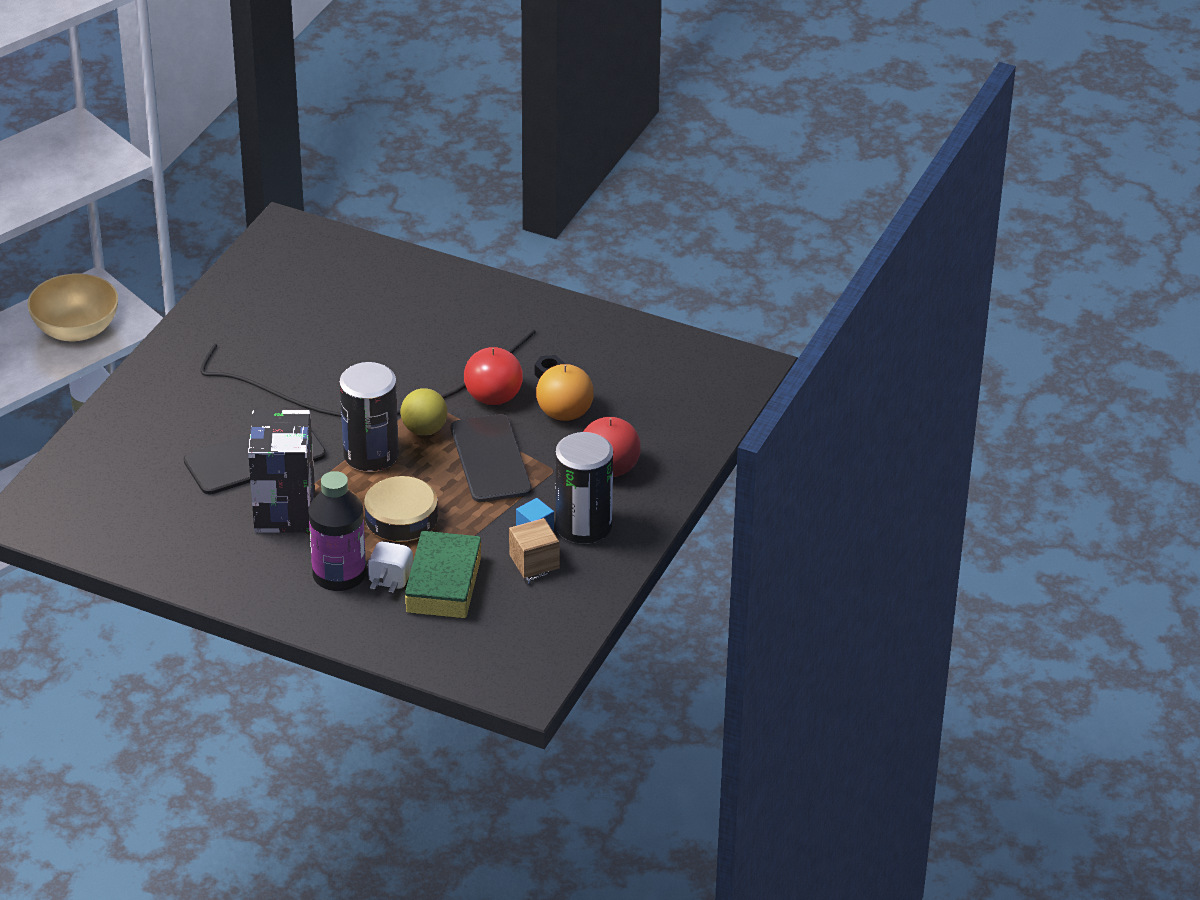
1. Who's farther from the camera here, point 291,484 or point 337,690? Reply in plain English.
Point 337,690 lies farther out.
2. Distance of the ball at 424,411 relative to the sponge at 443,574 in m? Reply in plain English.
Estimated: 0.27 m.
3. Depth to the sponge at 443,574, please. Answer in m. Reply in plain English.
Estimated at 3.70 m.
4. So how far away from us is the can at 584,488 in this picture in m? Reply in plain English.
I'd estimate 3.73 m.
